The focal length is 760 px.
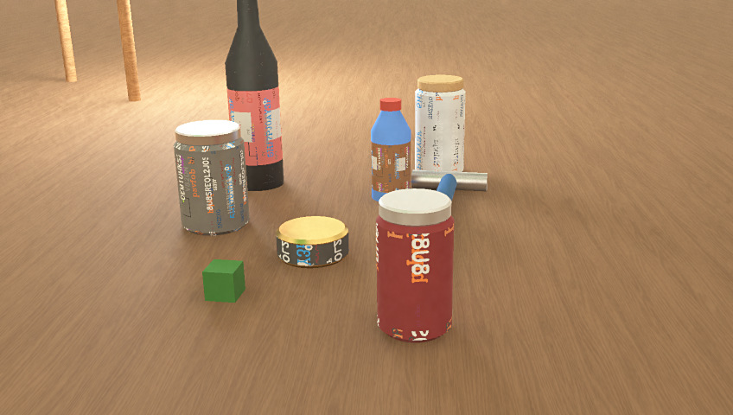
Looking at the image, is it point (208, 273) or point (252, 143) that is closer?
point (208, 273)

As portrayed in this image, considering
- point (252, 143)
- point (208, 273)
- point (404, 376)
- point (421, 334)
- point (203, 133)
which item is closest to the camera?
point (404, 376)

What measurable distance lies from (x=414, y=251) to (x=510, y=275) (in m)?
0.212

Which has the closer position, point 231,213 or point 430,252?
point 430,252

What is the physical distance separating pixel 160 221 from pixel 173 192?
127 mm

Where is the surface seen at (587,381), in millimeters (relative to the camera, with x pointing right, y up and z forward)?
(185, -146, 640)

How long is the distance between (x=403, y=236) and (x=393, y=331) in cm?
9.6

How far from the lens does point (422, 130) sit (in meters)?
1.167

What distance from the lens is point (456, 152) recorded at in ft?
3.851

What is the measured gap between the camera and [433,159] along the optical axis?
1.171m

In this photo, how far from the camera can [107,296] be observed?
81.1 centimetres

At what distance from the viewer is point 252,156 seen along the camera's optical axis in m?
1.123

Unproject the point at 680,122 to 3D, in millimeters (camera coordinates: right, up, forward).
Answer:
(620, 168, 1508)

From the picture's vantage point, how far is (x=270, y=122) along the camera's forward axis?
1.118m

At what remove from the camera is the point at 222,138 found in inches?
36.84

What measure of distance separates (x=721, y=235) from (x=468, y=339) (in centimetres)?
42.3

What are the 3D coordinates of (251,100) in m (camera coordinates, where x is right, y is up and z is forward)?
(-0.164, 0.153, 1.096)

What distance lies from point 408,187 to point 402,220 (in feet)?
1.385

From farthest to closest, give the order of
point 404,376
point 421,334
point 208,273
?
point 208,273 → point 421,334 → point 404,376

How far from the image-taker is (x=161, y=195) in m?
1.128

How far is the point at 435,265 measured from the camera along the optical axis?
67.9 cm

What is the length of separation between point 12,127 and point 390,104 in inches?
36.19

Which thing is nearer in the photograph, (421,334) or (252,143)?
(421,334)
